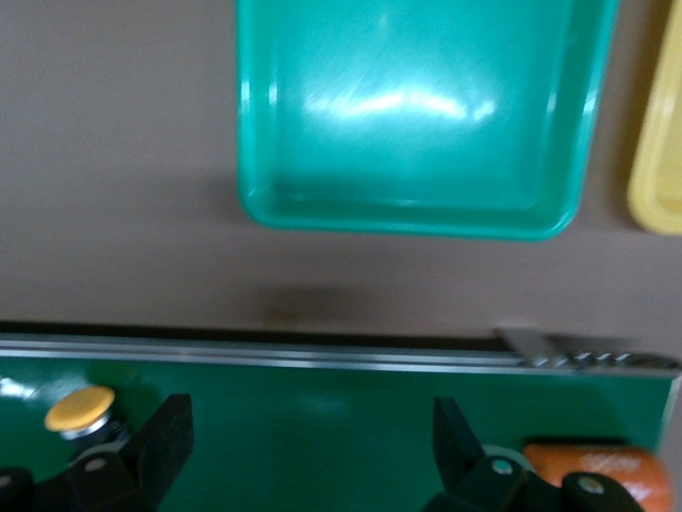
Projected onto the approach axis, the distance from the fingertips to the yellow-capped button at pixel x=77, y=411 comes to 11.2 cm.
Judging by the wrist camera, the tool tip reaches alignment with the yellow tray at pixel x=654, y=194 by moving up.
Per the wrist feed, pointing the jaws at the yellow-capped button at pixel x=77, y=411 needs a move down.
Relative to my fingers, the yellow-capped button at pixel x=77, y=411 is on my left.
The sideways correction needed to align the end effector with the yellow tray at pixel x=654, y=194 is 23.8 cm right.
